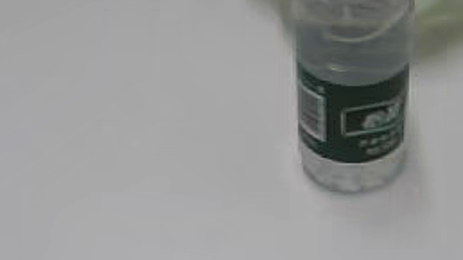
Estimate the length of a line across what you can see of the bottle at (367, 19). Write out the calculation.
Physical size ~ 5.4 cm
Edges: (295, 19), (410, 19)
Size in the image = 410 - 295 = 115 px
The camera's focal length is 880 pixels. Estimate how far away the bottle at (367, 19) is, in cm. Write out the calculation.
Depth = focal length * physical size / size in the image = 880 * 5.4 / 115 = 41.3 cm
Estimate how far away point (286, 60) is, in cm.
55.7
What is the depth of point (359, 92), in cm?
42.6
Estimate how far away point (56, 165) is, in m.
0.499
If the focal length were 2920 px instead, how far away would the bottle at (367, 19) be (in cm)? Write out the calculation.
Depth = focal length * physical size / size in the image = 2920 * 5.4 / 115 = 137.1 cm
